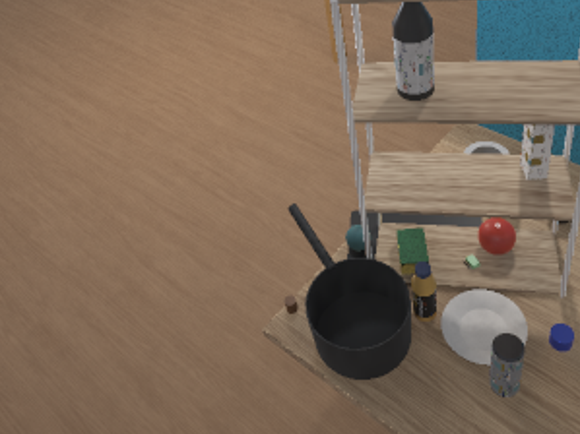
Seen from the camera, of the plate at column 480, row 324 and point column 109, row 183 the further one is point column 109, row 183.
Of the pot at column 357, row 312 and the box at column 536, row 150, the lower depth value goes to the box.
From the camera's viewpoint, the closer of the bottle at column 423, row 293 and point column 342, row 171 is the bottle at column 423, row 293.
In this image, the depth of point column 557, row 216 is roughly 4 feet.
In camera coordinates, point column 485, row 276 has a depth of 4 feet.
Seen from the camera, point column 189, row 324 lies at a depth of 7 feet.
